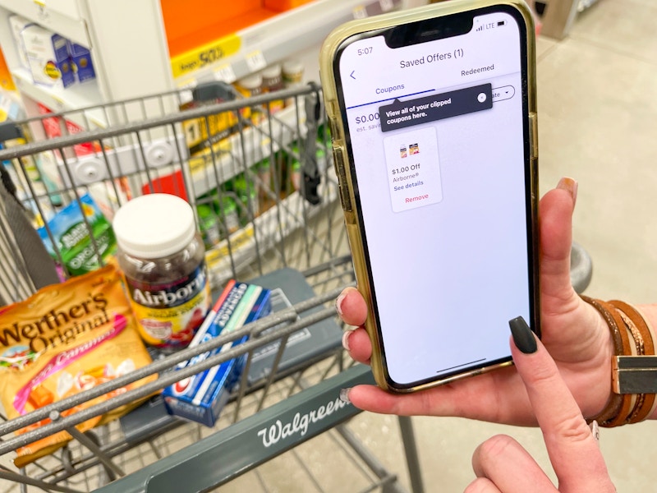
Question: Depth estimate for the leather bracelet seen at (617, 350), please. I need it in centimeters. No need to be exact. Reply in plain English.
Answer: The distance between the lens and the leather bracelet seen at (617, 350) is 36 centimeters.

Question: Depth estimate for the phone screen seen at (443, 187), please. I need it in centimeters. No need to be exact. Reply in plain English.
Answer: The distance between the lens and the phone screen seen at (443, 187) is 32 centimeters.

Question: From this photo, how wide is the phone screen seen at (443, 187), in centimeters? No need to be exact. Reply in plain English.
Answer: In reality, the phone screen seen at (443, 187) is 7 centimeters wide.

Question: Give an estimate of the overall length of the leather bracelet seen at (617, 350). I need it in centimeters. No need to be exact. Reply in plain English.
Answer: A ruler laid along the leather bracelet seen at (617, 350) would read about 6 centimeters.

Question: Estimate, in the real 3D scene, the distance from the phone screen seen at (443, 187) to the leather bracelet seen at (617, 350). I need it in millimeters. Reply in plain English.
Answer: The straight-line distance between the phone screen seen at (443, 187) and the leather bracelet seen at (617, 350) is 124 millimeters.

